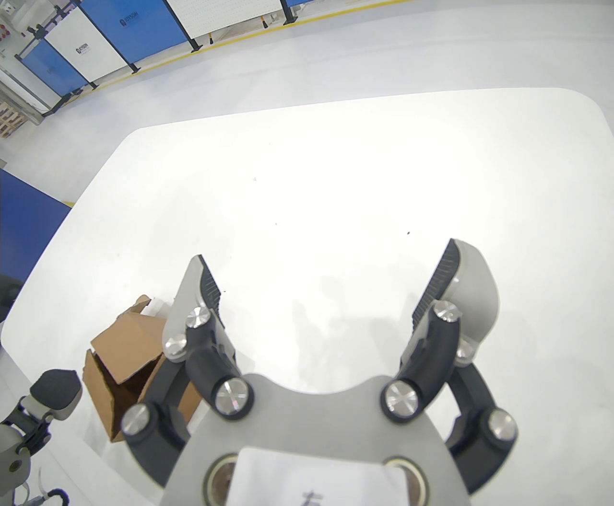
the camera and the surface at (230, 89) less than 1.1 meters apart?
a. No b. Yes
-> a. No
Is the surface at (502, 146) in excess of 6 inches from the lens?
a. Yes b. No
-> a. Yes
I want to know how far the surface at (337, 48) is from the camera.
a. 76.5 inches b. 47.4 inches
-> a. 76.5 inches
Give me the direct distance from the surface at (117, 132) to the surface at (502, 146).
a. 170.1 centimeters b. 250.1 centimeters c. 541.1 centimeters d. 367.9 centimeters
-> d. 367.9 centimeters
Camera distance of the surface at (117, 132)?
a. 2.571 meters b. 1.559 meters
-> a. 2.571 meters
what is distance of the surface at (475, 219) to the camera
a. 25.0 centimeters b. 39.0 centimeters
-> a. 25.0 centimeters
